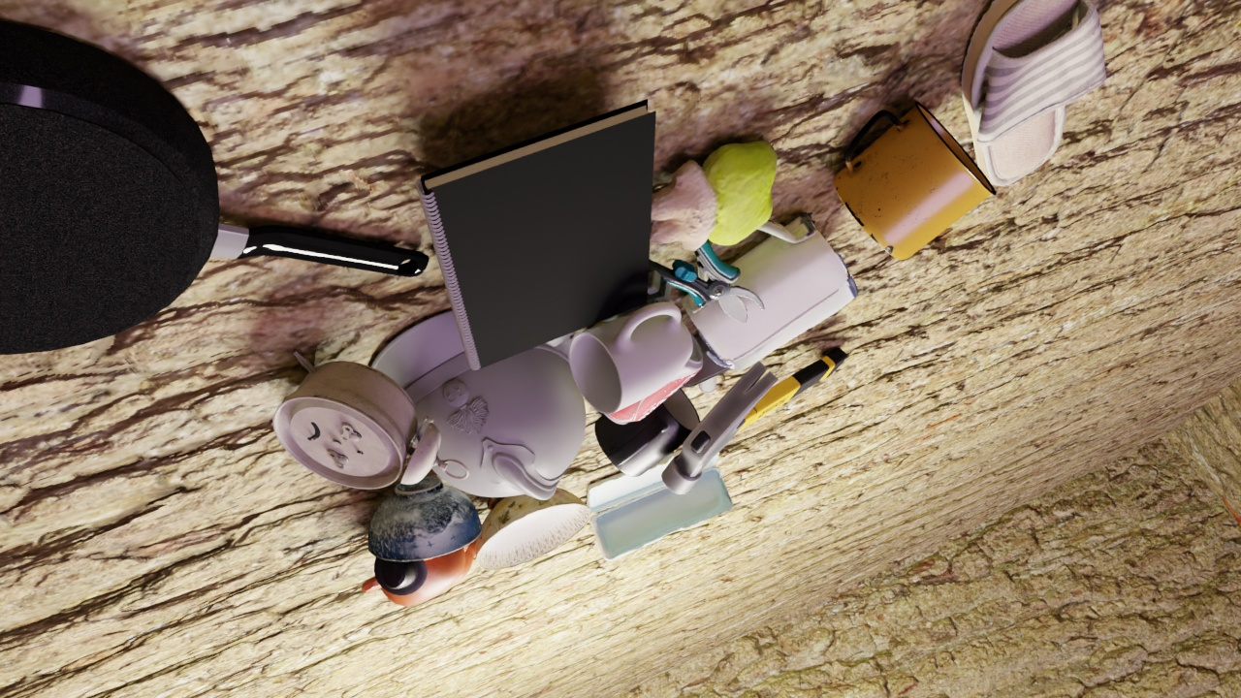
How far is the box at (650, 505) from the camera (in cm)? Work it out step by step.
Opposite edges: (591, 526), (719, 474)
Physical span ≈ 18.5 cm
Span in the image = √((719 − 591)² + (526 − 474)²) = 138 px
Focal length ≈ 890 px
Depth = focal length × physical span / span in the image = 890 × 18.5 / 138 = 119.3 cm
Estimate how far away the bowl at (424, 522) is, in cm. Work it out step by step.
Opposite edges: (369, 524), (481, 524)
Physical span ≈ 11.4 cm
Span in the image = 481 − 369 = 112 px
Depth = focal length × physical span / span in the image = 890 × 11.4 / 112 = 90.6 cm
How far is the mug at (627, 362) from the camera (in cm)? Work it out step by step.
Opposite edges: (580, 391), (692, 335)
Physical span ≈ 10.3 cm
Span in the image = √((692 − 580)² + (391 − 335)²) = 125 px
Depth = focal length × physical span / span in the image = 890 × 10.3 / 125 = 73.3 cm
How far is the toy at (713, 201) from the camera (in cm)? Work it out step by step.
Opposite edges: (653, 195), (771, 195)
Physical span ≈ 9.2 cm
Span in the image = 771 − 653 = 118 px
Depth = focal length × physical span / span in the image = 890 × 9.2 / 118 = 69.4 cm
